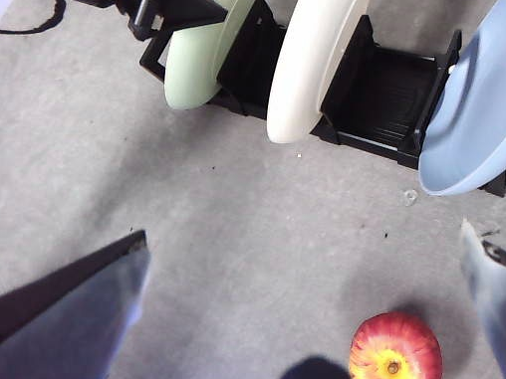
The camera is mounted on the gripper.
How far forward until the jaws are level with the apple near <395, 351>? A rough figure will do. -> I'd say 14 centimetres.
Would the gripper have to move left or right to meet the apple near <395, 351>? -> That's right.
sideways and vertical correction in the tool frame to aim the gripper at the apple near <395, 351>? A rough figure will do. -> It's 6 centimetres to the right and 18 centimetres down.
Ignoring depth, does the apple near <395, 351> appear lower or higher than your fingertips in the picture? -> The apple near <395, 351> is lower in the picture.
